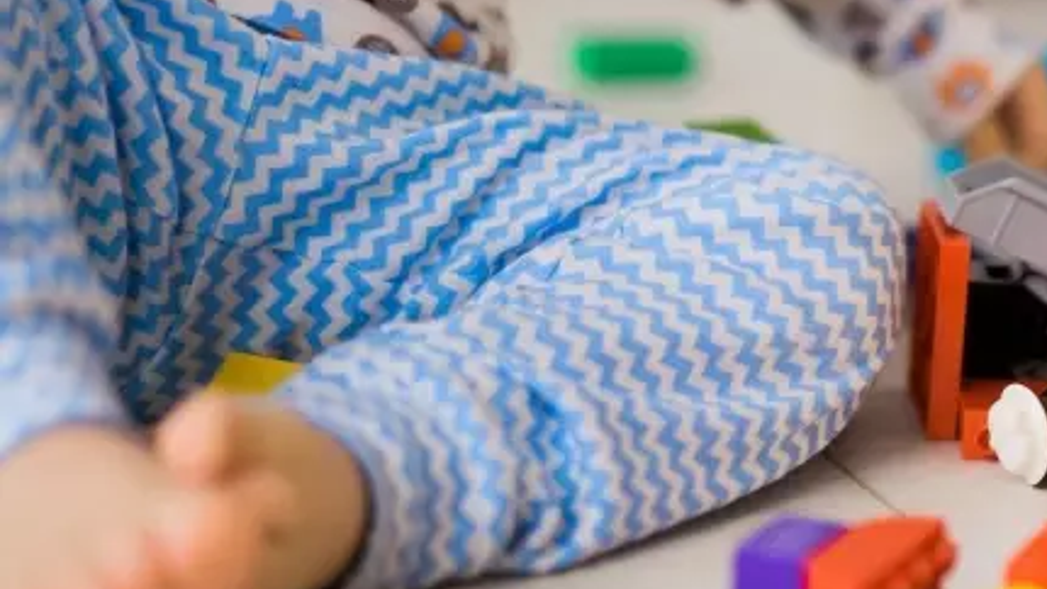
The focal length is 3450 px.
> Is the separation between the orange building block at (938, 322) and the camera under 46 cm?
no
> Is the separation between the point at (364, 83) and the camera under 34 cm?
no
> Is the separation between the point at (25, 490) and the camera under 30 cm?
no
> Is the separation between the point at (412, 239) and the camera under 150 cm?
yes
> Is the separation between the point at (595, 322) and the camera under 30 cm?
no
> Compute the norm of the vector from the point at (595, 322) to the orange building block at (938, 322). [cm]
Roughly 10.1 cm.
